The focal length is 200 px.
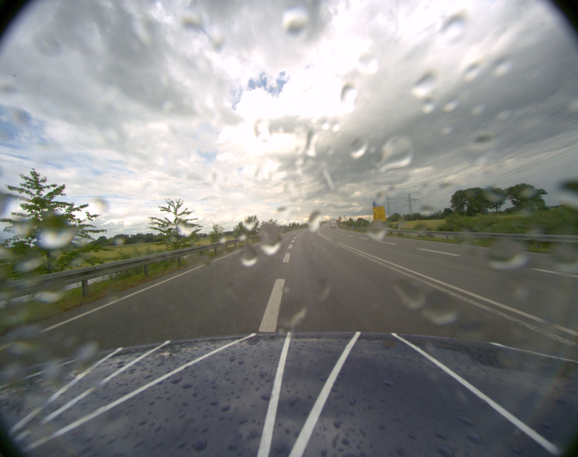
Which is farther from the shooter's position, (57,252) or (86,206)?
(86,206)

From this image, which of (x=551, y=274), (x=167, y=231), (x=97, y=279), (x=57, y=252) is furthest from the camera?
(x=167, y=231)

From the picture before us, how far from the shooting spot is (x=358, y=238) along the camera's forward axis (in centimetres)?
2428

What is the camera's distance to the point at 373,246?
612 inches

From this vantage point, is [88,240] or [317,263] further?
[88,240]

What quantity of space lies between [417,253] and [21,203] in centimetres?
1895

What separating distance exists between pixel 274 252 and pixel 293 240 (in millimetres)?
11091

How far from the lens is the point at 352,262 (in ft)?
29.6

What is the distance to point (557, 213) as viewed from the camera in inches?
500

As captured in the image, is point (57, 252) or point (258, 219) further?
point (258, 219)

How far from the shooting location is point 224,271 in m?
8.17

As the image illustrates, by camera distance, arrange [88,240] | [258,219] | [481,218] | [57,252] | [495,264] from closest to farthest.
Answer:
[495,264] → [57,252] → [88,240] → [481,218] → [258,219]

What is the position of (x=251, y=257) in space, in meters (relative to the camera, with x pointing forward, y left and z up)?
(11.49, 2.20, -1.49)

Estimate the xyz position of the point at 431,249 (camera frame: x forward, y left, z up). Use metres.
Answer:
(12.64, -8.81, -1.15)

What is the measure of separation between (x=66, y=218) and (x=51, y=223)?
31.4 inches

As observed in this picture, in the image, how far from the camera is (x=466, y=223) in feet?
124

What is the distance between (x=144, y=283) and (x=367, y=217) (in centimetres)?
3537

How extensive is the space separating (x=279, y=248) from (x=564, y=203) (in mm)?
18521

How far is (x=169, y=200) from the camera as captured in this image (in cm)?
1820

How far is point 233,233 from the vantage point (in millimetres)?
40604

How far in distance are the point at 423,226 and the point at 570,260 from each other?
173ft

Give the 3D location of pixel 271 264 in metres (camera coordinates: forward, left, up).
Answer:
(9.10, 0.82, -1.52)

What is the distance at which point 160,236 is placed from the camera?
1802 cm
